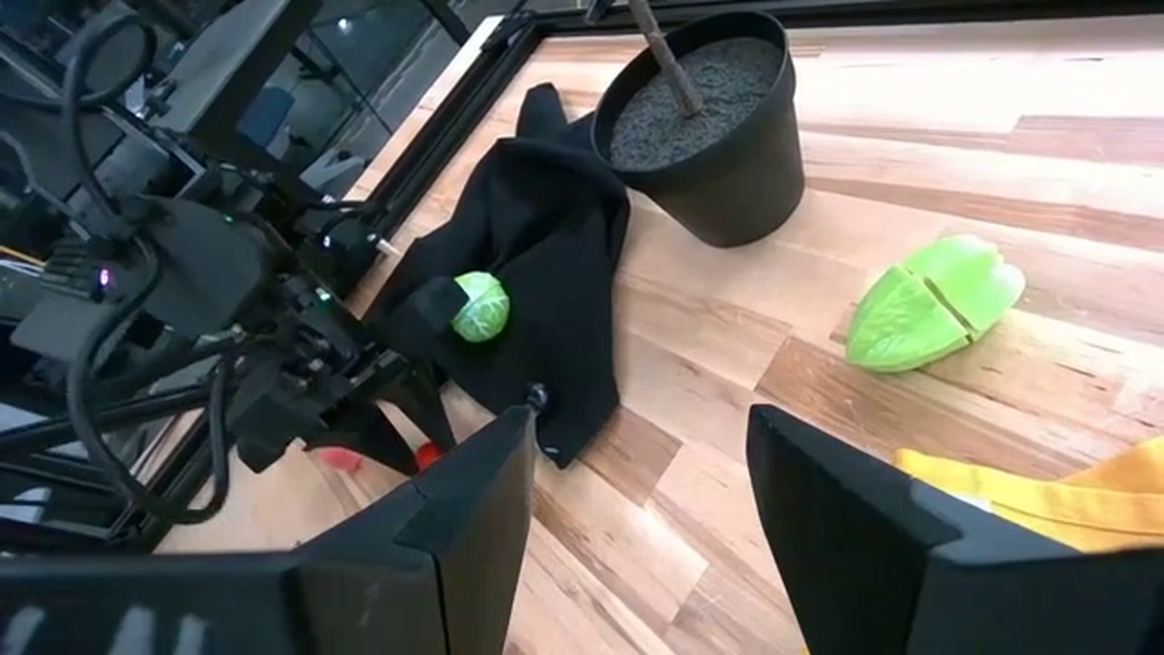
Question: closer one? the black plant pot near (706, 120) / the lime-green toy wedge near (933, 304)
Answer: The lime-green toy wedge is in front.

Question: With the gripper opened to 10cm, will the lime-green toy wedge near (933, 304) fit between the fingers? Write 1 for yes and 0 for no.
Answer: 1

